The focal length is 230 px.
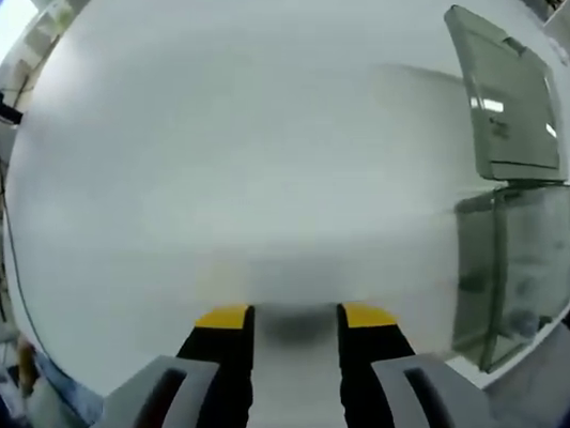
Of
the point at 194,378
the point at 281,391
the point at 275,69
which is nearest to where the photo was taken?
the point at 194,378

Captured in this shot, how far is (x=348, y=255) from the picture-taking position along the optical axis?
0.422ft

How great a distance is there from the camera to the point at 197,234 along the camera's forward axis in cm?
13.4

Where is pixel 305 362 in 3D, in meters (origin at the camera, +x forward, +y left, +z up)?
(0.123, -0.012, -0.095)

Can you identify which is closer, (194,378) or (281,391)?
(194,378)

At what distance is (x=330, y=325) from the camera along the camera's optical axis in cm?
12.5

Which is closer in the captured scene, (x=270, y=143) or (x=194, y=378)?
(x=194, y=378)

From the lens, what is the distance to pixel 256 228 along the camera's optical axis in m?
0.13

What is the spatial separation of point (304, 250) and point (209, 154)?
85 mm

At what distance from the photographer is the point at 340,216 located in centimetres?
13.1

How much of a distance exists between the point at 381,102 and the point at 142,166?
0.582 ft

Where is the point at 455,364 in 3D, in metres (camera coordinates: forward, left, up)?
(0.115, -0.137, -0.124)

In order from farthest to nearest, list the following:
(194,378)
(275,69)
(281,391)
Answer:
(275,69) > (281,391) > (194,378)

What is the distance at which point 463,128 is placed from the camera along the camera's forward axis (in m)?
0.13

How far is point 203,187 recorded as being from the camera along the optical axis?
0.448ft

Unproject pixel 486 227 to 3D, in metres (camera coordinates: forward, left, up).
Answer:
(0.123, -0.153, -0.011)

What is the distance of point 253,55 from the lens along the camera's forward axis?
14.5cm

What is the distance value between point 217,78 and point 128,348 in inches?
8.84

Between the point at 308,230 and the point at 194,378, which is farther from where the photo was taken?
the point at 308,230

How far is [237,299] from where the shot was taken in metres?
0.13

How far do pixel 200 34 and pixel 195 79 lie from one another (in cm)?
6.2

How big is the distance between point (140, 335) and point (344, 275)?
0.15m

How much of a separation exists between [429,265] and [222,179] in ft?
0.47
